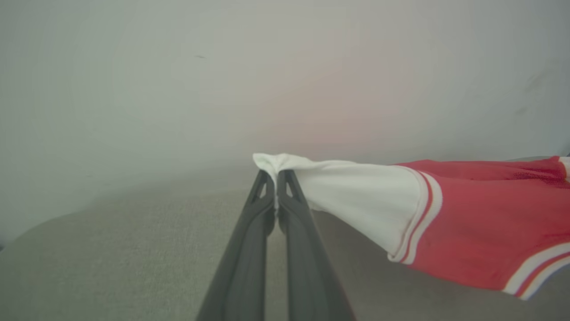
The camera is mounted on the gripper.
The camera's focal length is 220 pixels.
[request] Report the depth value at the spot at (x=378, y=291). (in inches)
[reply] About 9.0 inches
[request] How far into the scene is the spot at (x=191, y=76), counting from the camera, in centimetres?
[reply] About 37.8 centimetres
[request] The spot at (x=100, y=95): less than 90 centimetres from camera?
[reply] Yep
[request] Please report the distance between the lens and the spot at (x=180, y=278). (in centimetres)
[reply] About 23.3 centimetres
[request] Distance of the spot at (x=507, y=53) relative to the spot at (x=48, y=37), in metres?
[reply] About 0.837 metres
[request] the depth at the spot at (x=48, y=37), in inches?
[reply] About 12.4 inches
